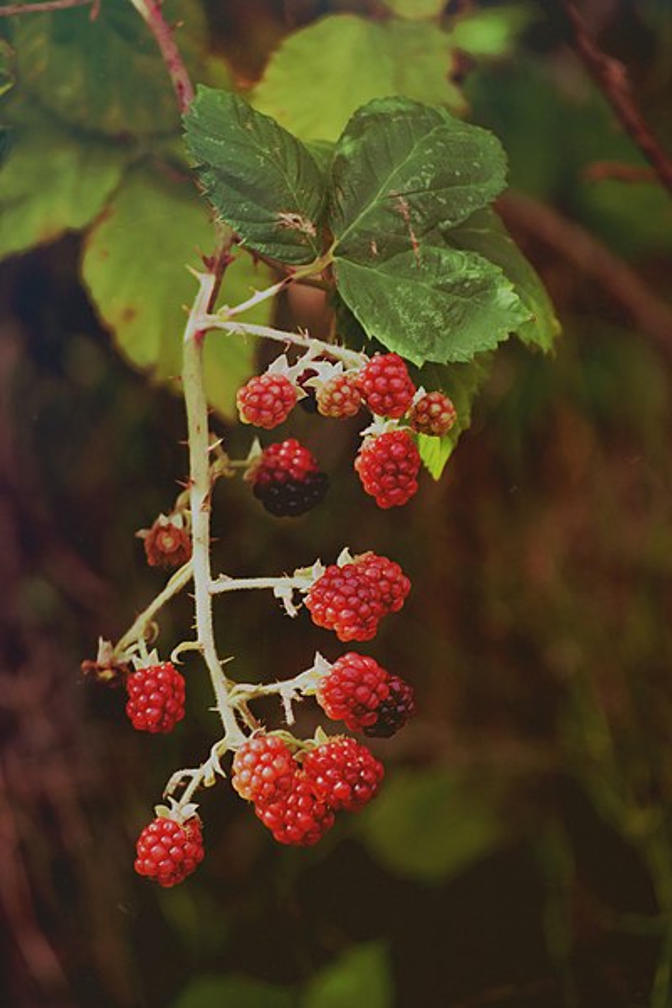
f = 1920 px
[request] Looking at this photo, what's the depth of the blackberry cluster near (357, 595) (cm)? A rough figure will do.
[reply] I'd estimate 40 centimetres.
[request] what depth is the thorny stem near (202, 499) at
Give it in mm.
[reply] It's about 422 millimetres away.
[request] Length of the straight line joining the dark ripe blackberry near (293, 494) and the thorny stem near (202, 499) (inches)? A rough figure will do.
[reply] ~1 inch
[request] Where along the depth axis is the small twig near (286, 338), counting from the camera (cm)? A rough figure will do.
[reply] Roughly 41 centimetres from the viewpoint.
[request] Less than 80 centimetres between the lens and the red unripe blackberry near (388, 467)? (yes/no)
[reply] Yes
